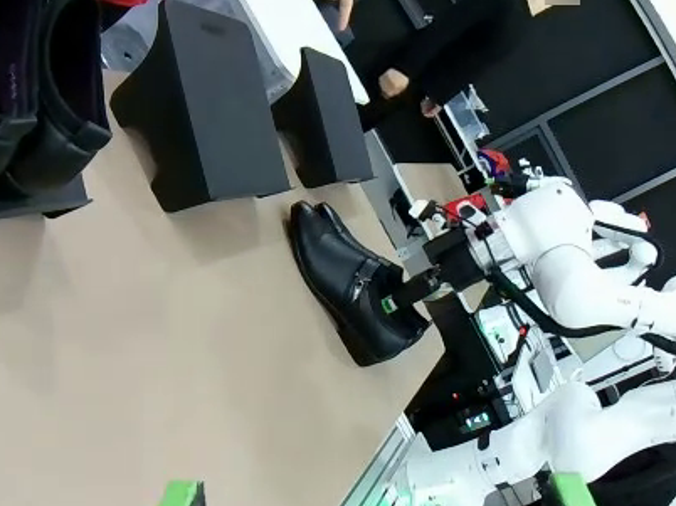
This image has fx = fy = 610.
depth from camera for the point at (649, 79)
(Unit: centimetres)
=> 396.3
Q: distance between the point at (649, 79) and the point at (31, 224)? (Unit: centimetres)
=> 448.6
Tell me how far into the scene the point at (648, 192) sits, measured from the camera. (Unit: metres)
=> 4.056
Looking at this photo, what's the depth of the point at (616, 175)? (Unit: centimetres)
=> 415.6
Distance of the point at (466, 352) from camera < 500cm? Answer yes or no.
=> yes
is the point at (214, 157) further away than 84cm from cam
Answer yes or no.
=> no
